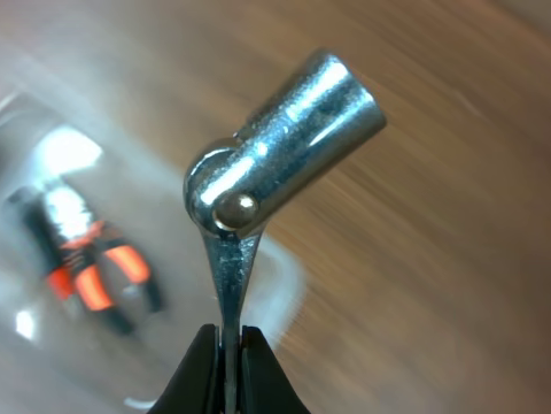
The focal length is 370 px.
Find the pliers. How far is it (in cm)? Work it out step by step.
Location: (84, 245)
Edges: (51, 286), (114, 226)
Span in pixels = √((114 − 51)² + (286 − 226)²) = 87 px
Real span ≈ 7.3 cm
Distance from the camera = focal length × real span / span in pixels = 370 × 7.3 / 87 = 31.0 cm
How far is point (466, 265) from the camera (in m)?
0.321
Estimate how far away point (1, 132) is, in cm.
33.8
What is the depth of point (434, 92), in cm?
34.8
